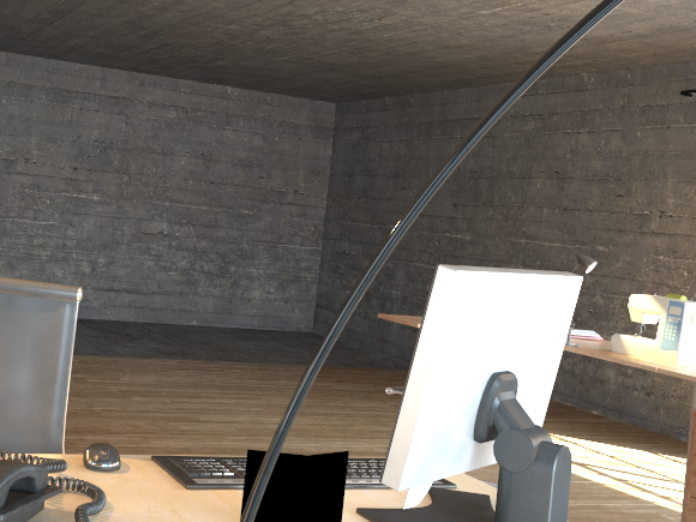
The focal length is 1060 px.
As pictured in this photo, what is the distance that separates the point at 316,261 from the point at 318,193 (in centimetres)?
76

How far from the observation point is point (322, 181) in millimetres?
11916

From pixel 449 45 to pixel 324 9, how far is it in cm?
125

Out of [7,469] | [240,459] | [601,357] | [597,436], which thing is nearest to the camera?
[7,469]

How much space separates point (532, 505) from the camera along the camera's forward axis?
1572 mm

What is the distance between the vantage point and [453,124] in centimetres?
981

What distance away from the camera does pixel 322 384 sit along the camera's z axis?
7740 millimetres

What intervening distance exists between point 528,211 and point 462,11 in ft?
8.98

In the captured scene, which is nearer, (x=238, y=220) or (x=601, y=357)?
(x=601, y=357)

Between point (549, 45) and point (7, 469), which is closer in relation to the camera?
point (7, 469)

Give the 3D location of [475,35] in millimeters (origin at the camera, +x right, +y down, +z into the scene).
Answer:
(853, -1511, 7103)

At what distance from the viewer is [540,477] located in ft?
5.14

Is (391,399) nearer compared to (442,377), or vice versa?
(442,377)

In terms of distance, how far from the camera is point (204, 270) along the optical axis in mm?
11340

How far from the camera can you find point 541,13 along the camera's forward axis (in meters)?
6.25

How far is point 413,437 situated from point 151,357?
7.40 metres

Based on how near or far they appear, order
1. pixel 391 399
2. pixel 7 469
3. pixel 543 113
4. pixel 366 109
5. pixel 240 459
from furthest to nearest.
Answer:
1. pixel 366 109
2. pixel 543 113
3. pixel 391 399
4. pixel 240 459
5. pixel 7 469

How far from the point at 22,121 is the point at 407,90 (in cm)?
384

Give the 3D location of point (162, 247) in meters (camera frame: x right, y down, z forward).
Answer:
(-1.96, -0.14, 11.09)

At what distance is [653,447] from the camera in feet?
22.5

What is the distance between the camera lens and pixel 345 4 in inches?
254

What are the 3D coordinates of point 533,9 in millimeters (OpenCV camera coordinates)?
(1067, -1456, 6142)

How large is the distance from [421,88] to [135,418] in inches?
206
